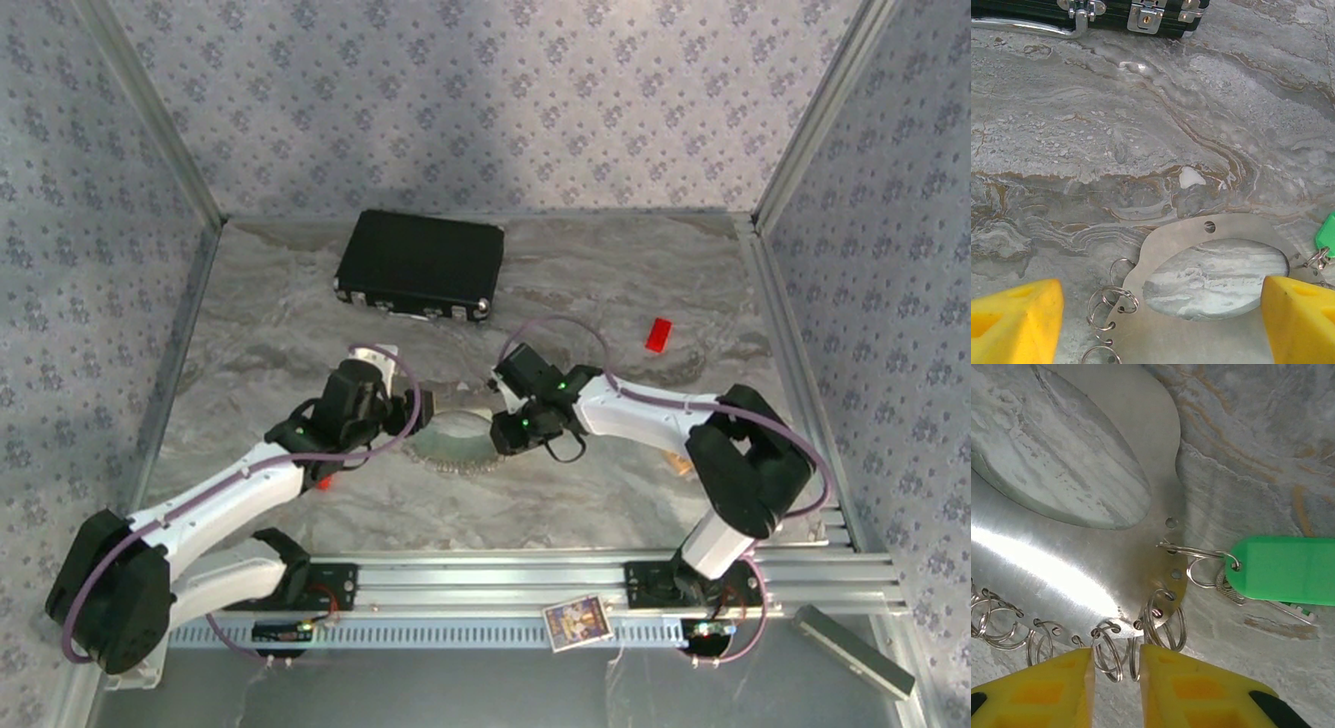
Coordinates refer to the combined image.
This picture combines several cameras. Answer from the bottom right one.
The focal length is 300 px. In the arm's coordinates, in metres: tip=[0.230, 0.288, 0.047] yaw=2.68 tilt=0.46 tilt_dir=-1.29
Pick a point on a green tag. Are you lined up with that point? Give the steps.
Green tag: pixel (1293, 572)
Going straight down, the gripper lands at: (1140, 626)
Offset right in the image ≈ 0.053 m
Offset up in the image ≈ 0.026 m
Image right, in the arm's axes = (cos(yaw), sin(yaw)) = (cos(2.68), sin(2.68)) = (-0.895, 0.445)
Image up, in the arm's axes = (-sin(yaw), cos(yaw)) = (-0.445, -0.895)
Move = offset right × image right + offset up × image up = 0.053 × (-0.895, 0.445) + 0.026 × (-0.445, -0.895) = (-0.059, 0.000) m
Goal = tip + move = (0.230, 0.288) + (-0.059, 0.000) = (0.171, 0.288) m
Length of the move = √((-0.059)² + 0.000²) = 0.059 m
Lined up (within 0.02 m)? 0.059 ≥ 0.02, so no
